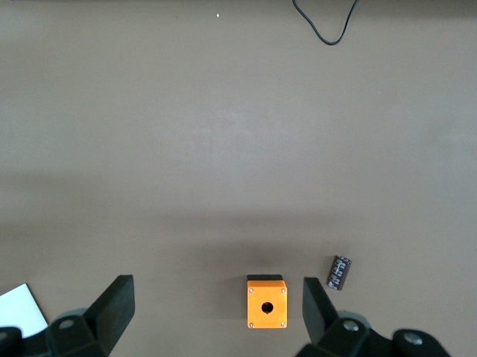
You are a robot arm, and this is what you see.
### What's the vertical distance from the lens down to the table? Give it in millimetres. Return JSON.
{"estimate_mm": 576}

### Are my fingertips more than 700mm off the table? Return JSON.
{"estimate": false}

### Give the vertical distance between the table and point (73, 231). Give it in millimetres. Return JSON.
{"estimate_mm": 0}

